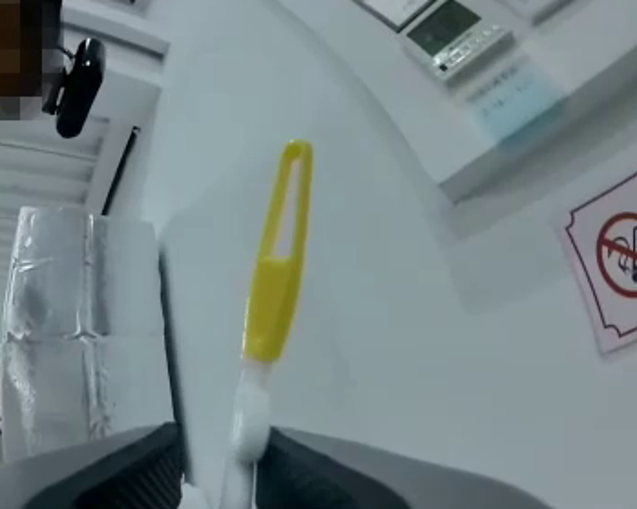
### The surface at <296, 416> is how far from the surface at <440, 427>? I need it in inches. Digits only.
7.4

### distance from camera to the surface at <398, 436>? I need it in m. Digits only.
0.270

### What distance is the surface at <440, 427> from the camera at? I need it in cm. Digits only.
25.2

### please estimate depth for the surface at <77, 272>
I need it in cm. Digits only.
44.8

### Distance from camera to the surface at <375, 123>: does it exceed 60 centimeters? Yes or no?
No.

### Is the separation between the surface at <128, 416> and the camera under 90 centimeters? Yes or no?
Yes.

